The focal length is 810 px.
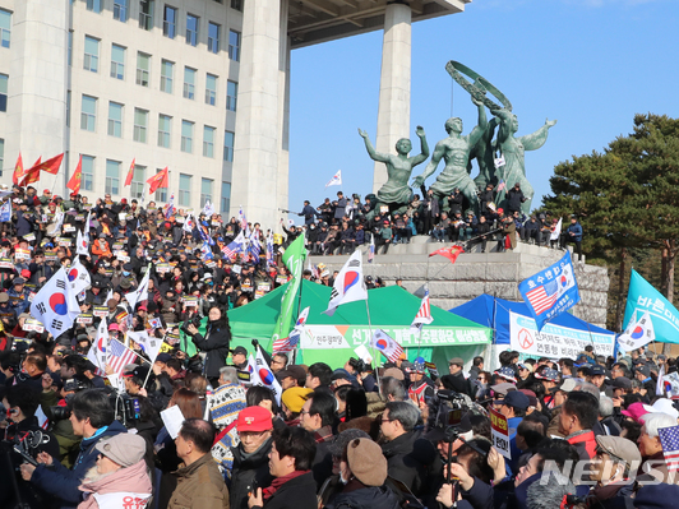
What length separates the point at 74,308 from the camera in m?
11.0

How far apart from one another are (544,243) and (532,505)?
22536mm

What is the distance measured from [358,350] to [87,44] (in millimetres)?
32296

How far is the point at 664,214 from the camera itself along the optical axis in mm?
39775

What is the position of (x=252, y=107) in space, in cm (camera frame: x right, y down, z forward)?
(-423, -710, 3886)

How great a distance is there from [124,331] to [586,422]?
8.62 metres

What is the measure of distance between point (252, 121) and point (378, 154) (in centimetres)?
1156

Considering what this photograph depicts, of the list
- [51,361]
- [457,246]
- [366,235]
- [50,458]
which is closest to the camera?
[50,458]

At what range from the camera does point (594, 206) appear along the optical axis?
4250cm

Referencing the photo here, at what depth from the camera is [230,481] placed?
482cm

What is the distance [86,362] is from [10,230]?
471 inches

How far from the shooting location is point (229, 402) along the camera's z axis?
5.54 metres

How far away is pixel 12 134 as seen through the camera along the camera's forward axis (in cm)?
3332

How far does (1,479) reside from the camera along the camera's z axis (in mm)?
4400

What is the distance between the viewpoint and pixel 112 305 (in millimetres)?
13828

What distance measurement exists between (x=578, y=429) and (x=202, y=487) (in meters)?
2.34

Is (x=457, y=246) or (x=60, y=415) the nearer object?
(x=60, y=415)

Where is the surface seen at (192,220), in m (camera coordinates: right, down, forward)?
(-4.77, -1.11, 25.94)

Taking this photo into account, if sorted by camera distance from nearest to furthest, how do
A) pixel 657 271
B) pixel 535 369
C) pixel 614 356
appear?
pixel 535 369 → pixel 614 356 → pixel 657 271

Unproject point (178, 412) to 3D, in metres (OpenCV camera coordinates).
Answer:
(-1.03, 1.01, 5.10)

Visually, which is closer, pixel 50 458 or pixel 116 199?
pixel 50 458

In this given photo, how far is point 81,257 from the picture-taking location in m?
17.5
